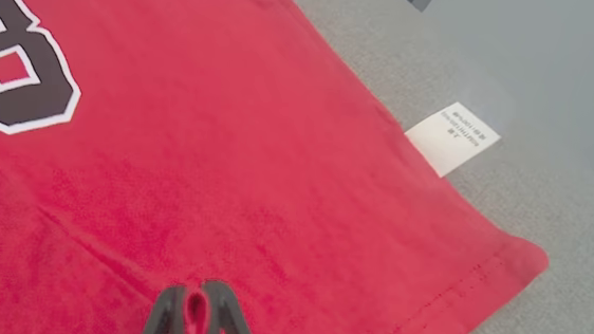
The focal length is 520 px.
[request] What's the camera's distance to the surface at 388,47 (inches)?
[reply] Maybe 12.3 in.
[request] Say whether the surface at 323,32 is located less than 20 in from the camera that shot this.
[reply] yep
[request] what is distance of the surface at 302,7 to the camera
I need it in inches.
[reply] About 11.4 in.
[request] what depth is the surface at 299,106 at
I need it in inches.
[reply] Close to 8.7 in.
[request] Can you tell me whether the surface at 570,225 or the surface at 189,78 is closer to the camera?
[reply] That's the surface at 189,78.
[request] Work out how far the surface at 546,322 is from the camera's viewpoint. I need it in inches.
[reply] Looks like 8.6 in.
